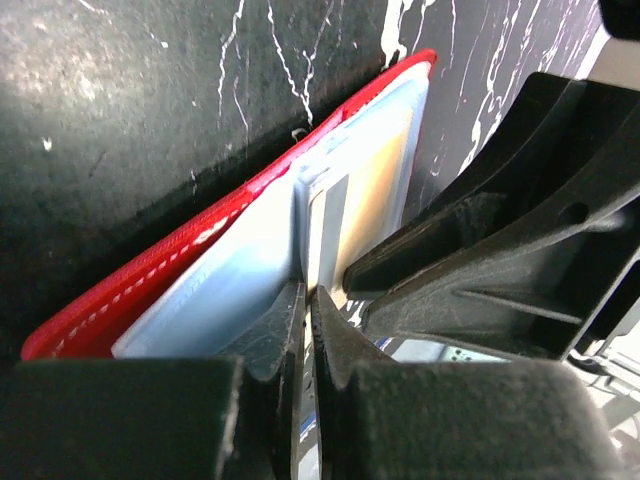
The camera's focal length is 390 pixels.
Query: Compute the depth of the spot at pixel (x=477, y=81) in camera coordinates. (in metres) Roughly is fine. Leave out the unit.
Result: 0.23
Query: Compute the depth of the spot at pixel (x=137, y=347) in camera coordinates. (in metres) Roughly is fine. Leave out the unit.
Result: 0.09
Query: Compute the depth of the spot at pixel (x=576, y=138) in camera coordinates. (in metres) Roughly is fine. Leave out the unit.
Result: 0.15
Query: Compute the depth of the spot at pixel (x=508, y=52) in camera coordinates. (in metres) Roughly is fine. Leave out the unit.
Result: 0.25
